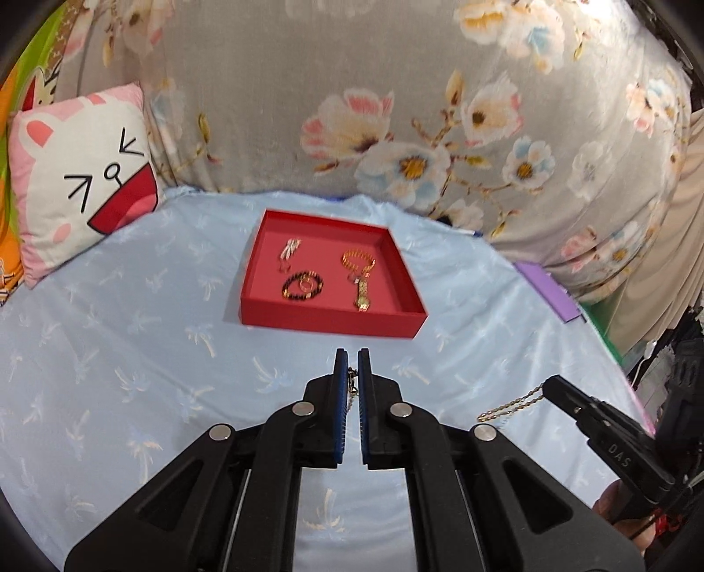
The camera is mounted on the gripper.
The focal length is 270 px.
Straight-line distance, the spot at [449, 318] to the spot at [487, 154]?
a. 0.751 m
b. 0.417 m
b. 0.417 m

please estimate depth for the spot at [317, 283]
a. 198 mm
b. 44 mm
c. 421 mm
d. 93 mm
c. 421 mm

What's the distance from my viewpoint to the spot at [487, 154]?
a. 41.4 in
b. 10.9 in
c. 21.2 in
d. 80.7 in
c. 21.2 in

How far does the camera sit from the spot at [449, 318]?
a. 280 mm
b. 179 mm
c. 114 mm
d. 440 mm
d. 440 mm

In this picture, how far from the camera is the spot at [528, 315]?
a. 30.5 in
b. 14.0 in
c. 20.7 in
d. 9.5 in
c. 20.7 in

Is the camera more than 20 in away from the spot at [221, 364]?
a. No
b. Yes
a. No

